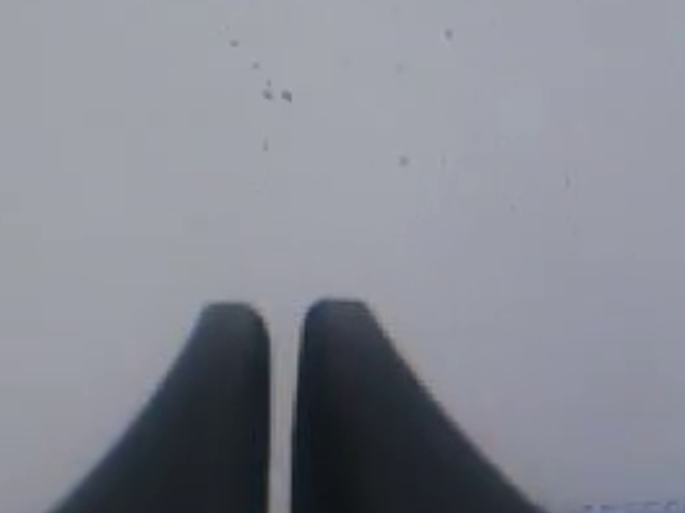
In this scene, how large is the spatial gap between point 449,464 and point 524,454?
64.2cm

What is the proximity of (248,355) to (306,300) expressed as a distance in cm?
58.2

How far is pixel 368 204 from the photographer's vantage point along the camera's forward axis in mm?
679

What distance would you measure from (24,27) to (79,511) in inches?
23.31

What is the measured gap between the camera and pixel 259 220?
0.673 m

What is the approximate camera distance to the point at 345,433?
0.301 ft

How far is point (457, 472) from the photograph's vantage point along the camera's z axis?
88 mm

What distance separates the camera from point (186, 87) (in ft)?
2.148

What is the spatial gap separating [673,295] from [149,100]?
300mm

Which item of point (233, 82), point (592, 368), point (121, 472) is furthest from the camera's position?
point (592, 368)

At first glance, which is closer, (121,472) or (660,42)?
(121,472)

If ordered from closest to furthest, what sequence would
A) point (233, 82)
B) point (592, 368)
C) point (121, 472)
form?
point (121, 472)
point (233, 82)
point (592, 368)

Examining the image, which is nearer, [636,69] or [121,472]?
[121,472]

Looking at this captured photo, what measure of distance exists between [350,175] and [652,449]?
0.225 meters

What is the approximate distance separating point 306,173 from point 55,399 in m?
0.176

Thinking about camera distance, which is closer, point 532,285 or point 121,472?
point 121,472

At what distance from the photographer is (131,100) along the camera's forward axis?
65.2 centimetres

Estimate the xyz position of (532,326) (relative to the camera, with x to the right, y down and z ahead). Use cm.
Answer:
(10.2, 3.7, 70.3)

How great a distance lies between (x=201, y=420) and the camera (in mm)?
92

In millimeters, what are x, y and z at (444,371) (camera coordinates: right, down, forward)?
(54, 61, 702)

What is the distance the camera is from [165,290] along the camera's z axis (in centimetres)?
67.4

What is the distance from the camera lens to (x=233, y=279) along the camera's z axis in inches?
26.68

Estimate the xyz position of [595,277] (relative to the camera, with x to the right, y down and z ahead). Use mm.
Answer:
(135, 10, 702)
